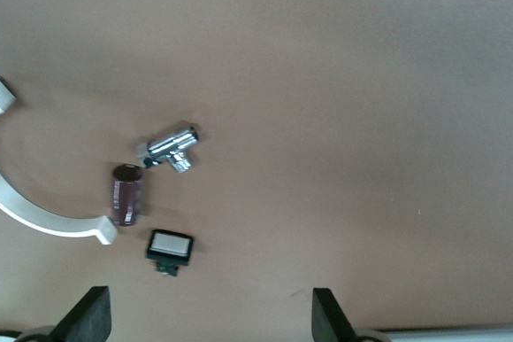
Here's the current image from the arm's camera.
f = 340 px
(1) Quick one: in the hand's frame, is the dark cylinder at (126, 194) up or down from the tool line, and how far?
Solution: up by 0.029 m
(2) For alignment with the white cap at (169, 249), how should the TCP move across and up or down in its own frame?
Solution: left by 0.061 m, down by 0.038 m
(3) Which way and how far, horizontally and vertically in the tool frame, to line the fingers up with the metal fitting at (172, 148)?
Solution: left by 0.045 m, up by 0.074 m
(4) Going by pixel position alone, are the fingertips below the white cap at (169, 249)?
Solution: yes
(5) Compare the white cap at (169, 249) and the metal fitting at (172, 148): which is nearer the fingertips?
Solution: metal fitting
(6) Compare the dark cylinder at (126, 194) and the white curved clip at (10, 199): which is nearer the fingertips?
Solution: dark cylinder
